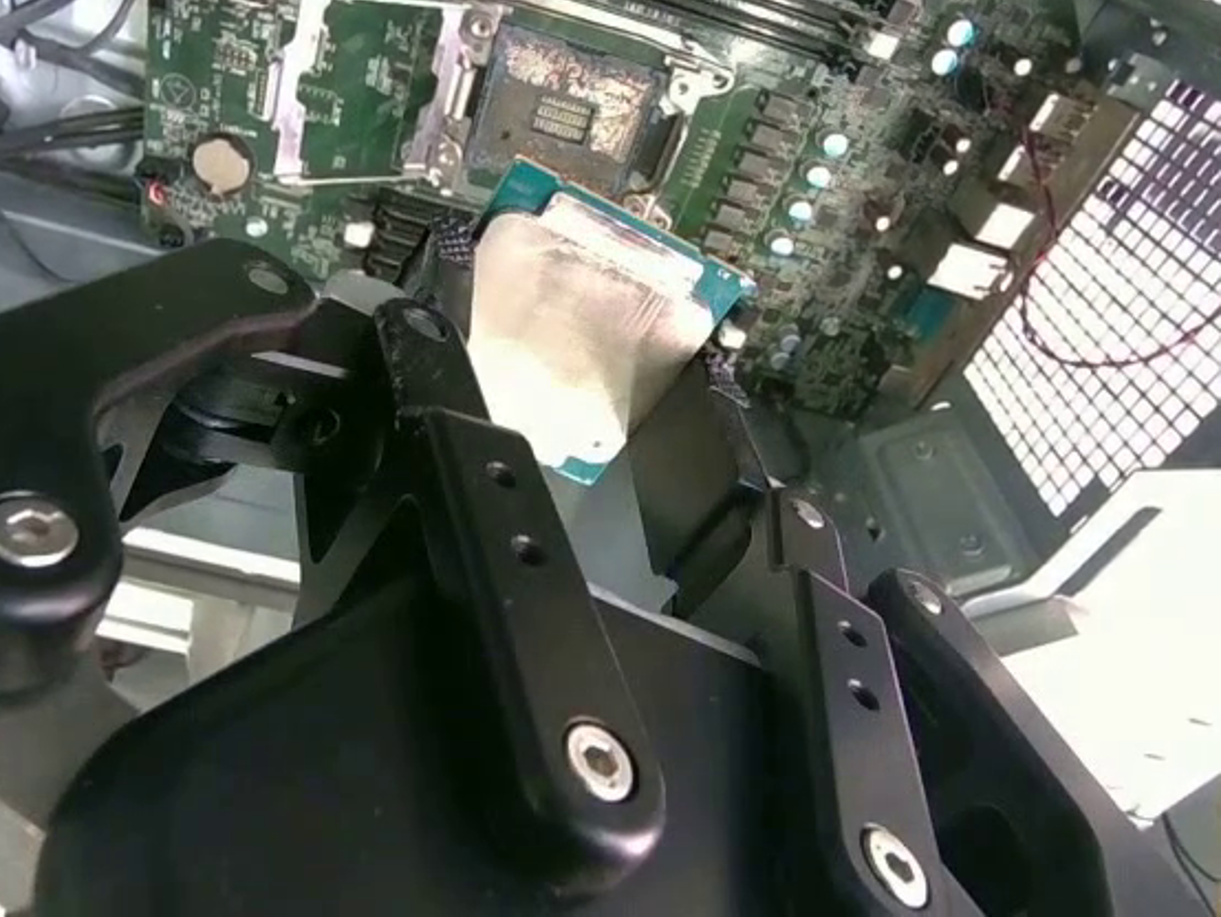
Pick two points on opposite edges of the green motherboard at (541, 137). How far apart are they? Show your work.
Actual span ≈ 31.7 cm
Edges: (146, 137), (1067, 137)
Span in the image = 1067 - 146 = 921 px
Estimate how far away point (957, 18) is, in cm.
27.9
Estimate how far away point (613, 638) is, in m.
0.083
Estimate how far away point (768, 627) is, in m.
0.097
